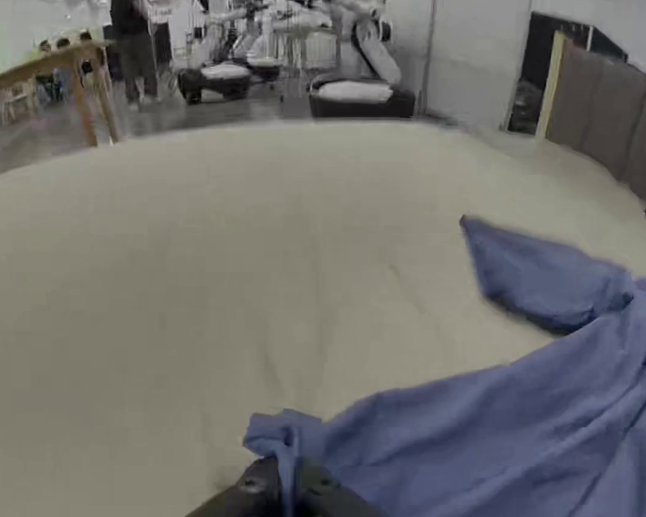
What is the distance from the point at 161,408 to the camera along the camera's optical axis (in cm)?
18.3

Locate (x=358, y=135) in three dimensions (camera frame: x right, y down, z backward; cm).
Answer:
(7.6, -25.4, -68.7)

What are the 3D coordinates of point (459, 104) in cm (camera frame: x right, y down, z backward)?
(119.8, -136.5, -272.6)

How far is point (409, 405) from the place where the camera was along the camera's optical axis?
0.177 metres

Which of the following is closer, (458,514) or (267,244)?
(458,514)

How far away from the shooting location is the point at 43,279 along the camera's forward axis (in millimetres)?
285

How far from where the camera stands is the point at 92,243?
0.339 m

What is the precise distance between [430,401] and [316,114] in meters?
2.501

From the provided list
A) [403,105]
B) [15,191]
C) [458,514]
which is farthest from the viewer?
[403,105]

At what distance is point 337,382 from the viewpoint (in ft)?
0.687

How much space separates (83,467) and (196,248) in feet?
0.748

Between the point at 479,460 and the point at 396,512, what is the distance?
2.16 inches

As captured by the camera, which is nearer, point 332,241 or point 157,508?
point 157,508

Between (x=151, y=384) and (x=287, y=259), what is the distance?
0.542 ft

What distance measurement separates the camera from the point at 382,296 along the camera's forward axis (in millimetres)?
280

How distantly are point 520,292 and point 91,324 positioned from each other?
1.249 ft

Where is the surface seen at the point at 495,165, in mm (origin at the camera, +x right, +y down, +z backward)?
(332, -187, -607)

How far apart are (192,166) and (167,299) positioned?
13.08 inches

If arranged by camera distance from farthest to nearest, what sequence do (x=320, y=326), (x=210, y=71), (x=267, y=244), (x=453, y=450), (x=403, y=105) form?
(x=210, y=71) → (x=403, y=105) → (x=267, y=244) → (x=320, y=326) → (x=453, y=450)

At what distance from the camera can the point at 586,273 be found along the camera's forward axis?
12.23 inches

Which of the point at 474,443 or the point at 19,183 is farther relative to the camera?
the point at 19,183

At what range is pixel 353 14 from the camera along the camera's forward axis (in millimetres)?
1833

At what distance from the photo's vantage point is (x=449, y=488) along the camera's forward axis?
0.451 ft
